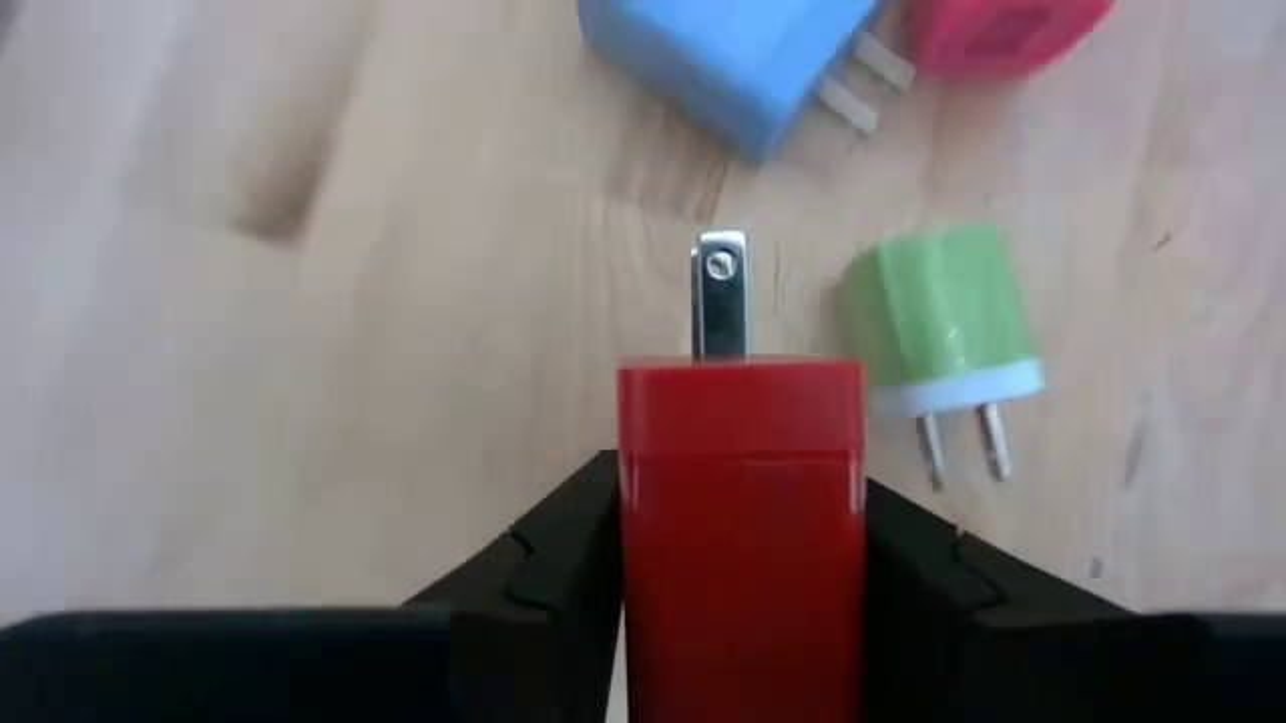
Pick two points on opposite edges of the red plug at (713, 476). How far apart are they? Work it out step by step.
Real size ≈ 2.7 cm
Opposite edges: (619, 476), (863, 476)
Apparent size = 863 - 619 = 244 px
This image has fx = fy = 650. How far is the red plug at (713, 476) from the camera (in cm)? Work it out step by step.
Distance from the camera = focal length · real size / apparent size = 650 · 2.7 / 244 = 7.2 cm
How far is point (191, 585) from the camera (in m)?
0.15
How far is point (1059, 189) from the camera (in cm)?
15.3
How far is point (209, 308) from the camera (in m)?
0.16
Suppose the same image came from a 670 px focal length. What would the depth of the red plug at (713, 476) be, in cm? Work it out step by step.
Distance from the camera = focal length · real size / apparent size = 670 · 2.7 / 244 = 7.4 cm
